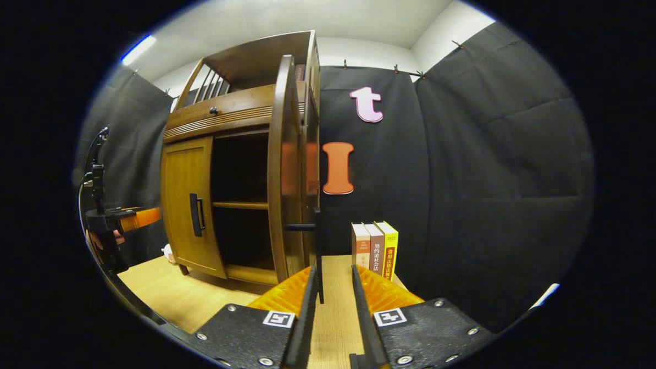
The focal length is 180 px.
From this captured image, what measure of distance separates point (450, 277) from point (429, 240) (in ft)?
1.061

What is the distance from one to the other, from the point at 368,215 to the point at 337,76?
1096 mm

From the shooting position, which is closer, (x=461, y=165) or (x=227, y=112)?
(x=227, y=112)

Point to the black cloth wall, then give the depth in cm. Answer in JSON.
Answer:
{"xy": [473, 175], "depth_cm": 64.7}

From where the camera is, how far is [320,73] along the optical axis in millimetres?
1026

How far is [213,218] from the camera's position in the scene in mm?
461

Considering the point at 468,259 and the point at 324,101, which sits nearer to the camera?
the point at 468,259

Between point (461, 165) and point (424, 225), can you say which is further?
point (424, 225)

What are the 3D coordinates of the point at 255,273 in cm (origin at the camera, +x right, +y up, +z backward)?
(-26.0, -35.6, -51.1)

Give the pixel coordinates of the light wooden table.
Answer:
(171, 296)

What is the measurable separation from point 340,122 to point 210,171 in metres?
0.809

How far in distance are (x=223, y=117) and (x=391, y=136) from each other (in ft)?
3.032

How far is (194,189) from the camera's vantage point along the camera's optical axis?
1.497 feet

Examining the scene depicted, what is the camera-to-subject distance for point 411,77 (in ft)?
3.445

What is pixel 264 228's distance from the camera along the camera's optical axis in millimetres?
881

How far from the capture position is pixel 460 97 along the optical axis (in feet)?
2.151

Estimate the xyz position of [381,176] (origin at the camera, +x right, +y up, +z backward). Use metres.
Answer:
(0.315, 0.055, -1.005)

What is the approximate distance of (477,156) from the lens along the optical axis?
61.1 cm

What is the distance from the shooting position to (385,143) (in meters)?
1.009
